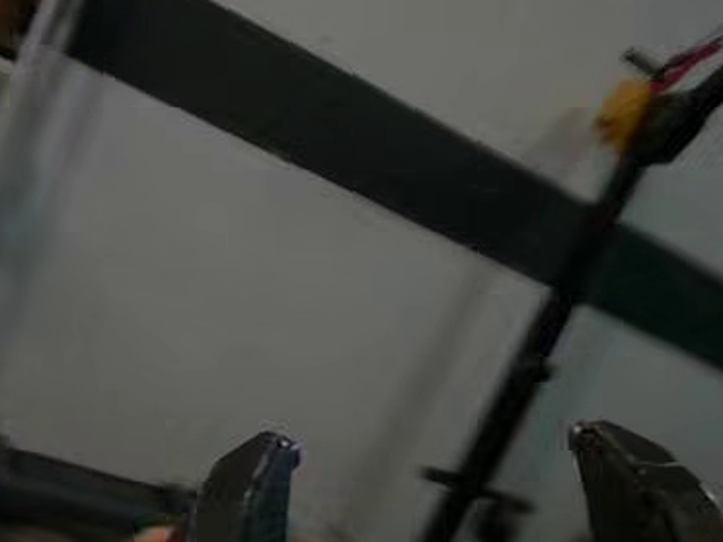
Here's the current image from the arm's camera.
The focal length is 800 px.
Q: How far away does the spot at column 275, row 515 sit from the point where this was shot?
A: Around 91 mm.
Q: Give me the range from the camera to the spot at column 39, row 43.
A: That's 1177 mm.
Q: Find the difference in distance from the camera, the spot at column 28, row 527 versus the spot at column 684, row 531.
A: That's about 289 mm.
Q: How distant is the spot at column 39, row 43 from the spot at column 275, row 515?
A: About 1237 mm.
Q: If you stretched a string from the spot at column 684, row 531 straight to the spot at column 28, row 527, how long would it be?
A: ~360 mm
